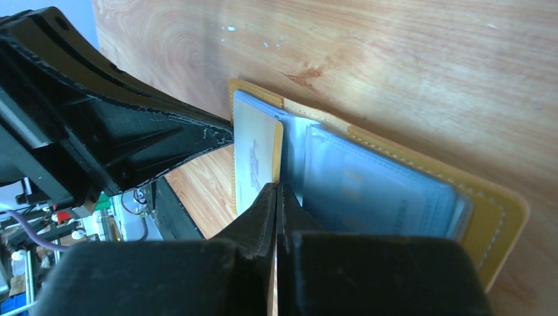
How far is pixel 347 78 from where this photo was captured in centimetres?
11.7

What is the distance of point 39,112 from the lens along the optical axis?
0.429ft

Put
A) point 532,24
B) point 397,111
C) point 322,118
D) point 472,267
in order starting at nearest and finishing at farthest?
point 472,267 → point 532,24 → point 397,111 → point 322,118

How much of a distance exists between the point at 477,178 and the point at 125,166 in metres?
0.181

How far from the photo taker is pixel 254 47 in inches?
6.40

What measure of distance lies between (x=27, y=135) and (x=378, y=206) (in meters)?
0.159

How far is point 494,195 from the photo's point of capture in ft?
0.265

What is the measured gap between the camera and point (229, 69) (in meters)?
0.189

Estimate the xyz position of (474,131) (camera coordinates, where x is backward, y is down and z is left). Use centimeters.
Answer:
(-8.5, -0.8, -6.0)

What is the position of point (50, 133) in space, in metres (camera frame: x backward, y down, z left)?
(-0.135, -0.011, 0.109)

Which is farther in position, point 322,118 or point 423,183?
point 322,118

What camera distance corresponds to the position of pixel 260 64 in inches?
6.36

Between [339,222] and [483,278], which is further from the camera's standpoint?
[339,222]

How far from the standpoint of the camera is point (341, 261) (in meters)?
0.032

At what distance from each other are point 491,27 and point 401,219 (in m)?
0.063

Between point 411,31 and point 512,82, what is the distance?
0.111ft

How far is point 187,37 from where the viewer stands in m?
0.232
